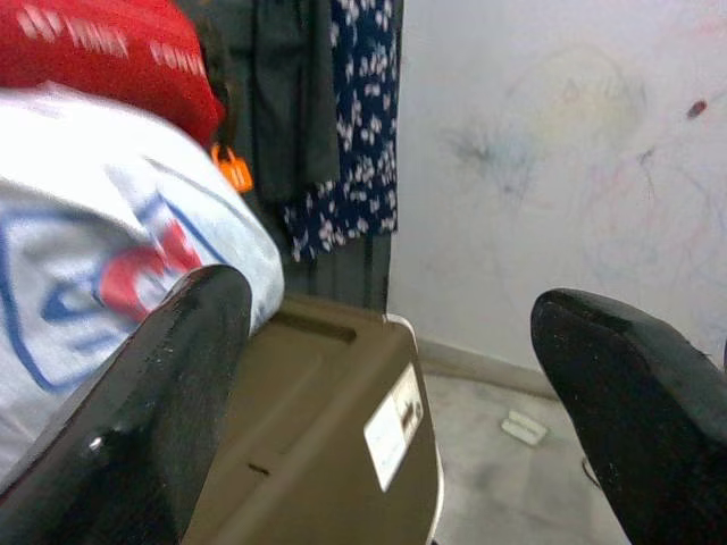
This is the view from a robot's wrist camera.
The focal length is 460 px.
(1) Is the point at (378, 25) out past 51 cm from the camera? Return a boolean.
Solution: True
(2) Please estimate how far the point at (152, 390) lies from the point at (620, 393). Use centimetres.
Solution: Approx. 6.9 cm
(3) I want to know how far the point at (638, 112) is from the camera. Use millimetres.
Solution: Approx. 1076 mm
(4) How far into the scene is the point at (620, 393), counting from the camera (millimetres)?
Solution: Approx. 73 mm
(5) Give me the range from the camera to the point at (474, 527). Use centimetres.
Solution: Approx. 94.5 cm
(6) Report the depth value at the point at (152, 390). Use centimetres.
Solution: Approx. 6.0 cm
